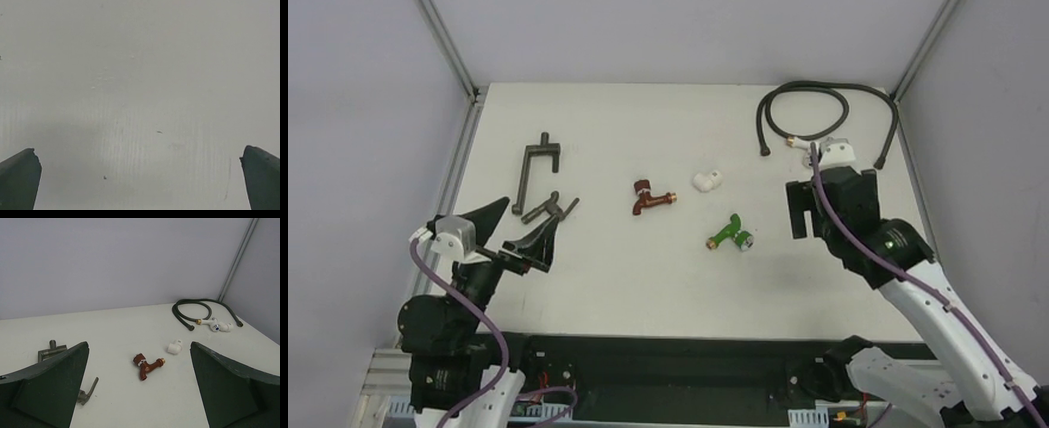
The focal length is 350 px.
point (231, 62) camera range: 407 millimeters
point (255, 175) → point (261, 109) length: 300 millimeters
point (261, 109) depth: 414 millimeters
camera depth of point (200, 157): 390 millimeters
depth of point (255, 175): 132 millimeters
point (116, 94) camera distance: 369 millimeters
